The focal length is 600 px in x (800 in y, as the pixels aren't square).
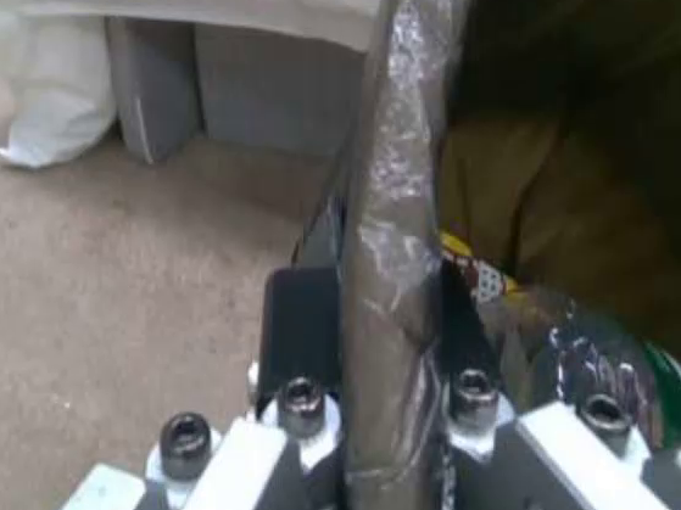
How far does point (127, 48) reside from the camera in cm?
71.0

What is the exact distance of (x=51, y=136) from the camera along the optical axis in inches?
30.22

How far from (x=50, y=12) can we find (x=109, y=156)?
0.186 meters

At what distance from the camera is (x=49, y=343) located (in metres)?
0.635

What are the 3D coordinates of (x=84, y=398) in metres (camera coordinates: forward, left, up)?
(0.602, 0.261, -0.110)

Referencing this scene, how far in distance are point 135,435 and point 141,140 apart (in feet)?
1.075

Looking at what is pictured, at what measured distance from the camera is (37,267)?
0.693m

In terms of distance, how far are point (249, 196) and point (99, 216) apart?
191mm

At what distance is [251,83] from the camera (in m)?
0.785

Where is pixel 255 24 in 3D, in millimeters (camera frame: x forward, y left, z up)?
(630, 91, 184)

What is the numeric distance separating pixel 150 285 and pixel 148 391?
0.113 metres

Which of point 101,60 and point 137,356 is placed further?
point 101,60

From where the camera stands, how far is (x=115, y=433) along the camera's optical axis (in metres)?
0.584

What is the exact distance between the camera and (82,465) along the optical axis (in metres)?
0.564

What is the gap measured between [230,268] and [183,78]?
214 mm

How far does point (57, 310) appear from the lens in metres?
0.661

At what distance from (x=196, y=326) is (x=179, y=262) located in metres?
0.082

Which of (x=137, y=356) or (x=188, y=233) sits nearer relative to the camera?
(x=137, y=356)

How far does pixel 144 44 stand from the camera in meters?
0.718

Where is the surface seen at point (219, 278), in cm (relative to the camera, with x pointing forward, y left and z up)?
(70.8, 14.4, -2.0)
